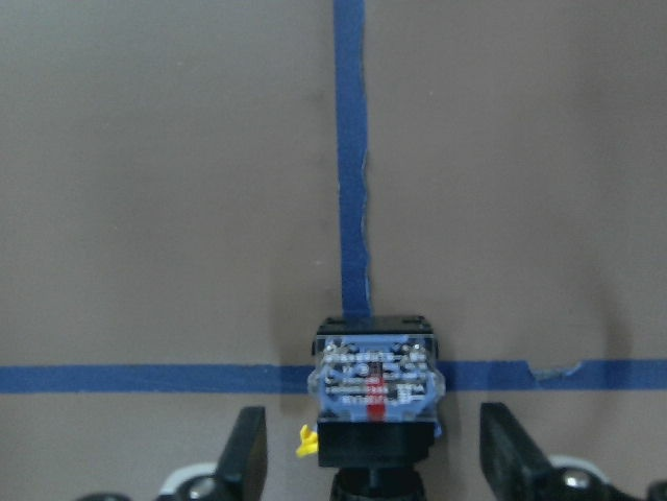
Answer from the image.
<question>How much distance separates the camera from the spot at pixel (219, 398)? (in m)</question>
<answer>It's roughly 0.165 m from the lens.</answer>
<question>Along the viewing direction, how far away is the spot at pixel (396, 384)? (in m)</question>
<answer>Somewhere near 0.128 m.</answer>
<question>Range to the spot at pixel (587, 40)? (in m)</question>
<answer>Roughly 0.146 m.</answer>
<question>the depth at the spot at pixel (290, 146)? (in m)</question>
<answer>0.157 m, roughly.</answer>
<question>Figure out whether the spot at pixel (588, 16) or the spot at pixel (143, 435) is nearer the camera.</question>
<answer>the spot at pixel (588, 16)</answer>
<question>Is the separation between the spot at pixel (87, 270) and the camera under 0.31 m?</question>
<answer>yes</answer>
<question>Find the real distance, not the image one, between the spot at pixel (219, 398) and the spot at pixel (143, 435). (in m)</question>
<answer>~0.031 m</answer>
